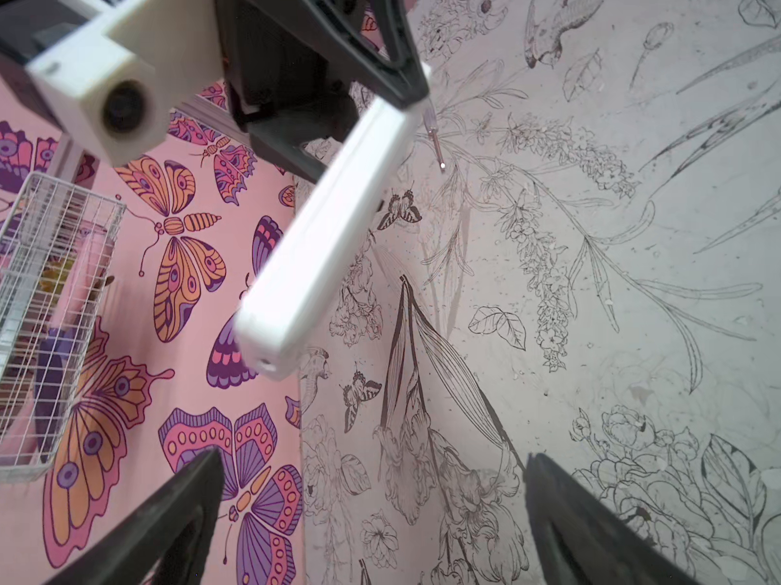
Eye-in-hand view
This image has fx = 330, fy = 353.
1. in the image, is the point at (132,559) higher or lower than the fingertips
lower
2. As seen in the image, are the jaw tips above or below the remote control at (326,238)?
below
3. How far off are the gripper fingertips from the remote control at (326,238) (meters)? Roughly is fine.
0.06
